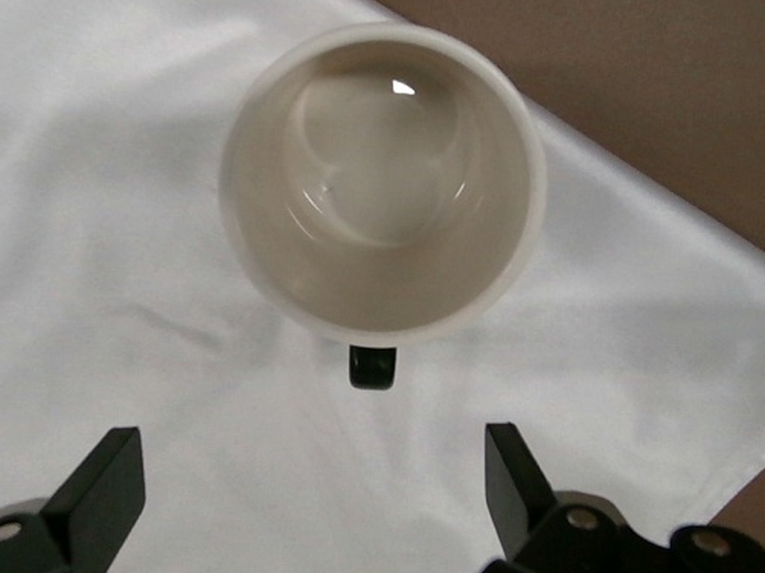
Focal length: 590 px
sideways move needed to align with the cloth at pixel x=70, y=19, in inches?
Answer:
4.3 inches left
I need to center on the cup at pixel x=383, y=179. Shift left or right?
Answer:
Right
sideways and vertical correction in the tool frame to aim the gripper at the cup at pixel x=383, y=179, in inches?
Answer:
1.0 inches right, 2.6 inches up
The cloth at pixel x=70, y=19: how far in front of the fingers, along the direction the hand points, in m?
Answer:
0.101 metres
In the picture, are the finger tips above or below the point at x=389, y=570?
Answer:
Above
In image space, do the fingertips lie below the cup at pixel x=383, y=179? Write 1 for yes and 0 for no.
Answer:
1
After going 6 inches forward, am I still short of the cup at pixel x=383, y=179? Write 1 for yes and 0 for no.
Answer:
0
